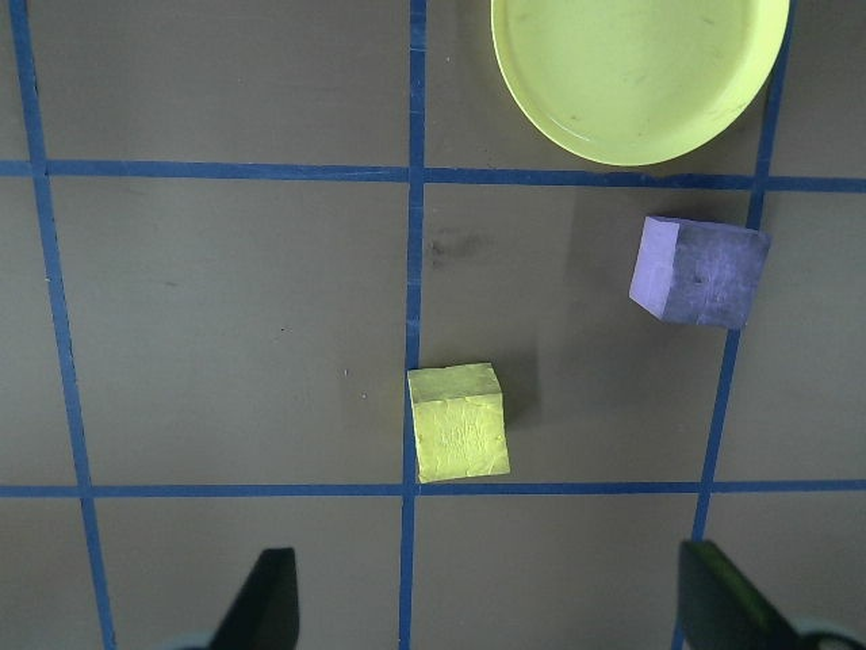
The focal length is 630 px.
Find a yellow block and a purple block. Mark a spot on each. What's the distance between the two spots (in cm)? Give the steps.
Yellow block: pixel (460, 423), depth ≈ 40.6 cm
Purple block: pixel (698, 271), depth ≈ 38.5 cm
Gap across the image ≈ 17.5 cm
Depth gap = 40.6 - 38.5 = 2.1 cm
Total distance = √(gap across the image² + depth gap²) = √(17.5² + 2.1²) = 17.6 cm
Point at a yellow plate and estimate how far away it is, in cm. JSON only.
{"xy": [636, 68], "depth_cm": 40.0}
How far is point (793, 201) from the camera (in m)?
0.435
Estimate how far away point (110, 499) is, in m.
0.475
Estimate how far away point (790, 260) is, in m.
0.448
